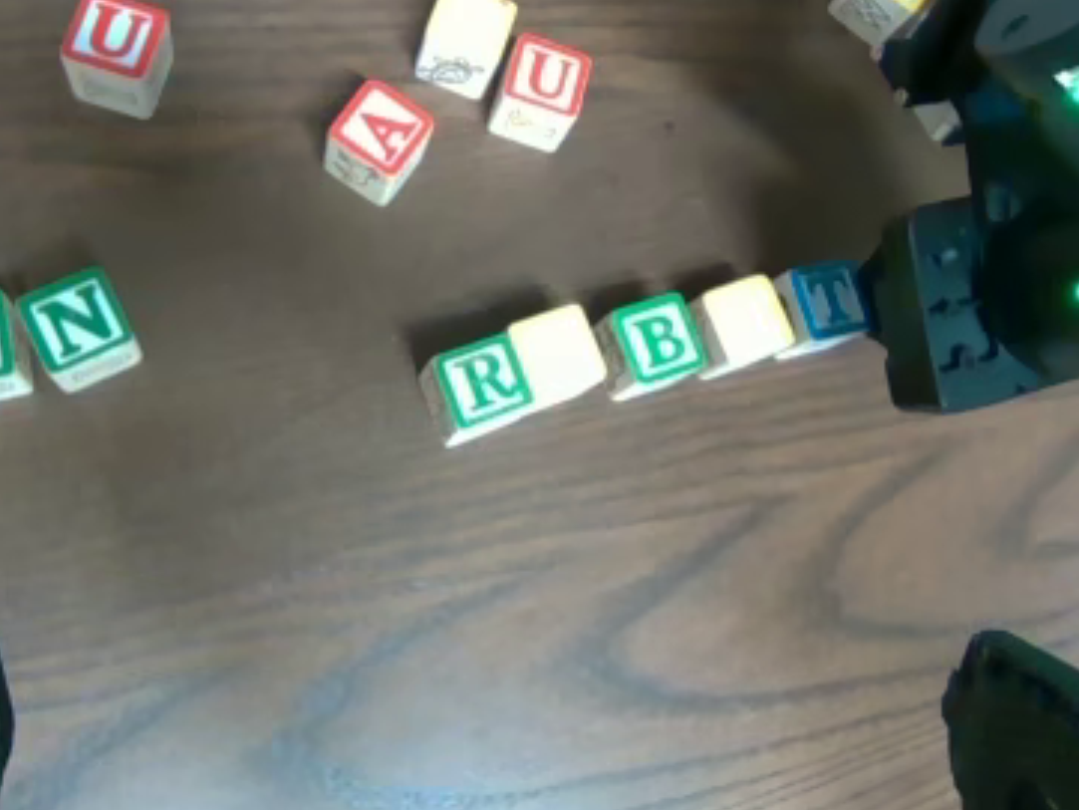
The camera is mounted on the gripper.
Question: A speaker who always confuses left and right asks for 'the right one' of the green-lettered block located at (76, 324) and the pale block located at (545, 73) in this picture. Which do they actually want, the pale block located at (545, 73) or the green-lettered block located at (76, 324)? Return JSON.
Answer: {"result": "the green-lettered block"}

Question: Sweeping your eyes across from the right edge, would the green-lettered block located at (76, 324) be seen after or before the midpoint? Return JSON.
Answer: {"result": "after"}

